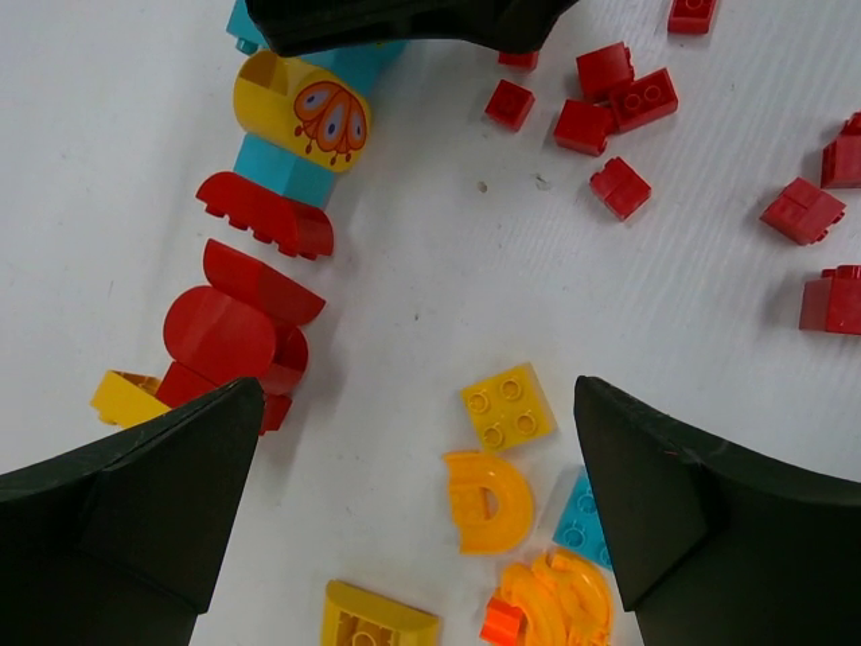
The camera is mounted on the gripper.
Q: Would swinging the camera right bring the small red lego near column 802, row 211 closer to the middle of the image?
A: yes
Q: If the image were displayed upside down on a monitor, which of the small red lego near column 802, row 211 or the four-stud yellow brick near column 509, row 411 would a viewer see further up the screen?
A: the four-stud yellow brick
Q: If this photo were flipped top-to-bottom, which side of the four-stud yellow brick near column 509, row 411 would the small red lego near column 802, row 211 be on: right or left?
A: right
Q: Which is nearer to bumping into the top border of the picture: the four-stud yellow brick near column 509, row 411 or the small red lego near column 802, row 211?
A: the small red lego
